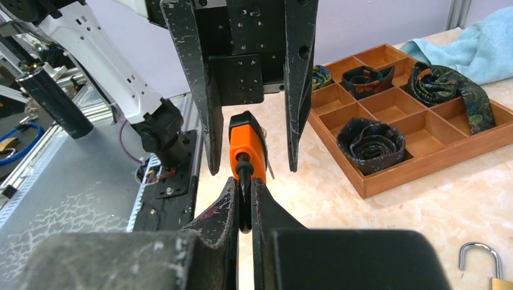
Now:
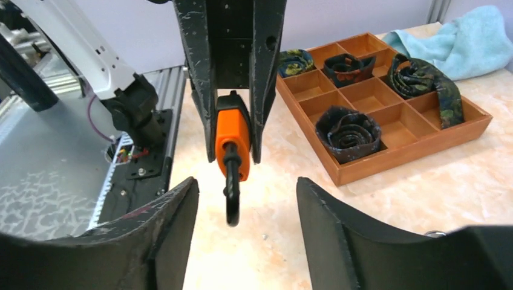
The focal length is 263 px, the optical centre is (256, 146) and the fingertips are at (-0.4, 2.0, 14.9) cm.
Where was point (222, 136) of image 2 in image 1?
[235, 148]
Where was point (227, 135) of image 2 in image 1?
[239, 147]
